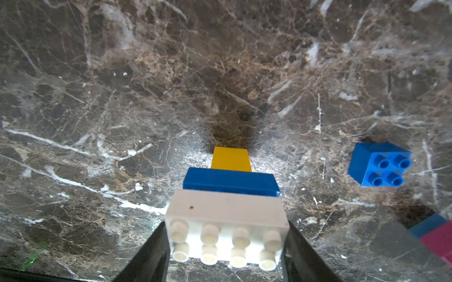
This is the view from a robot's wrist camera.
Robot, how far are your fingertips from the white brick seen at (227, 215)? around 2.0 cm
